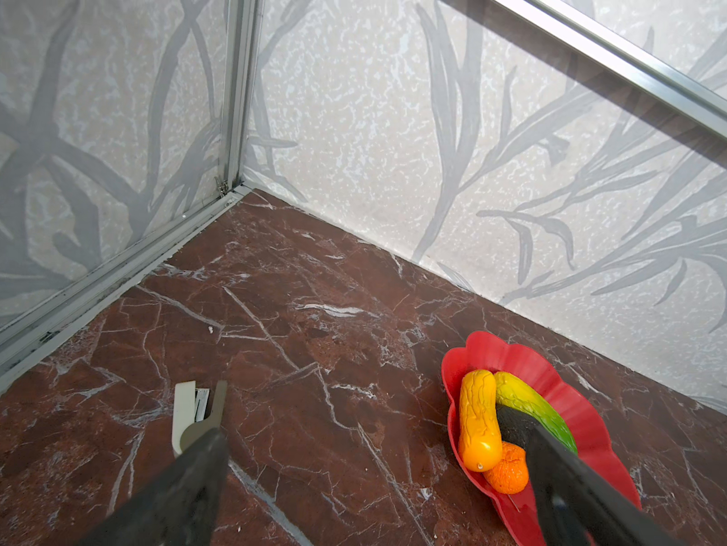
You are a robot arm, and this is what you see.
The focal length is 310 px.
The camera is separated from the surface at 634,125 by 431 mm.
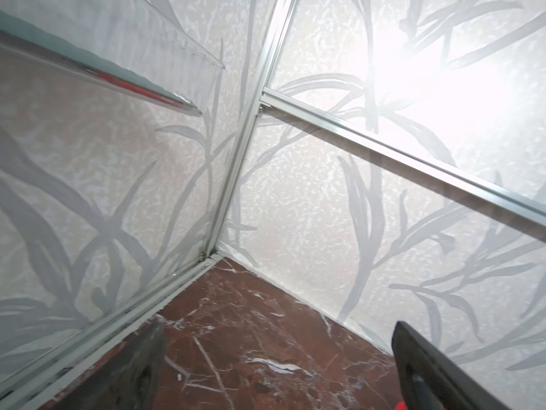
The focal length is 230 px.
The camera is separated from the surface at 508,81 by 406 mm.
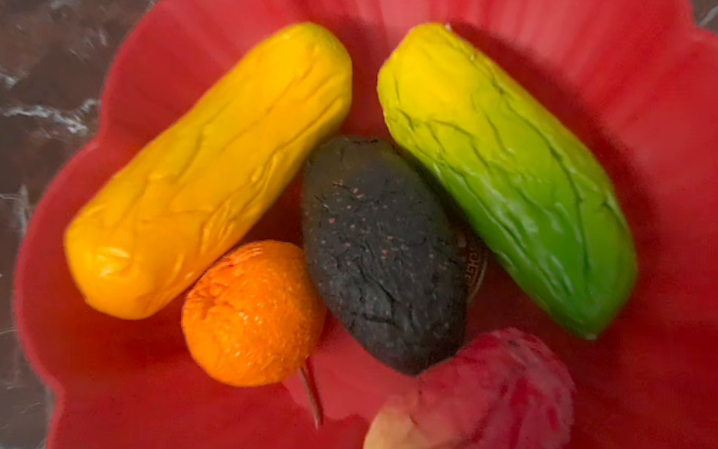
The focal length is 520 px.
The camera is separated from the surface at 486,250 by 198 mm.
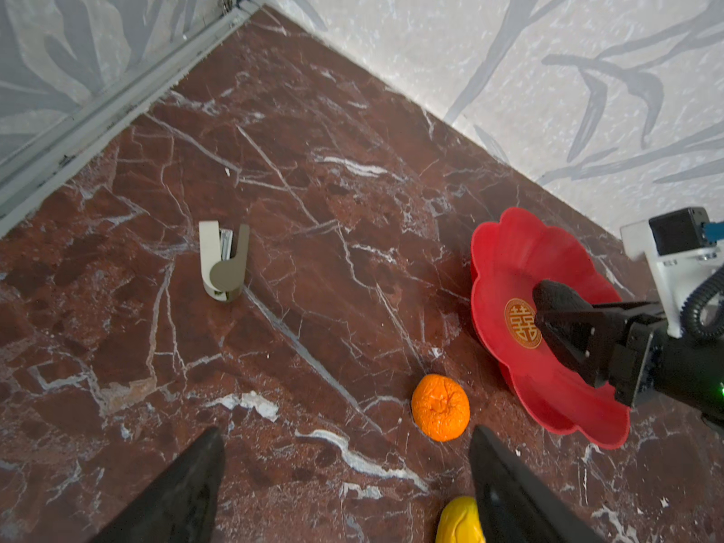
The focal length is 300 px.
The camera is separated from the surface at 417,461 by 277 mm.
